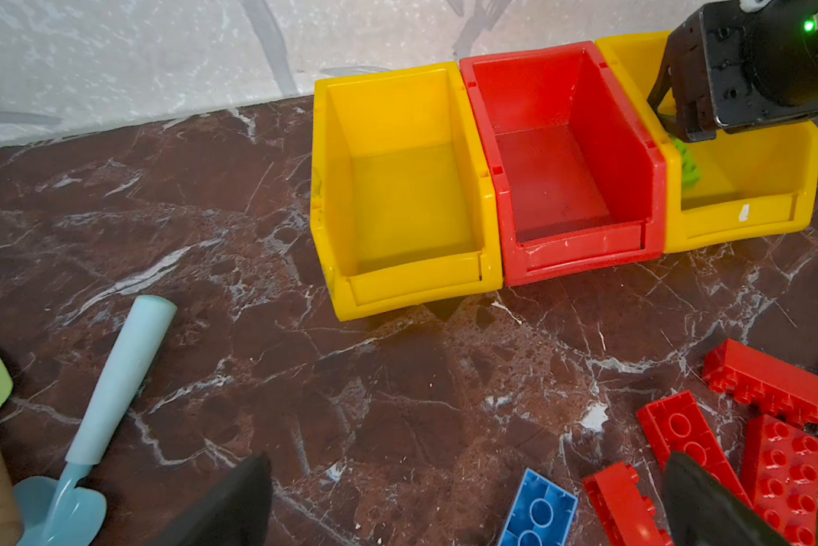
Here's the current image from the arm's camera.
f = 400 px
Q1. Moving the blue lego at 540,517 away from the photo's centre by pushing: which side is the pusher on, left or right?
A1. left

Q2. Is the blue lego at 540,517 closer to the right or left edge of the photo?
A2. right

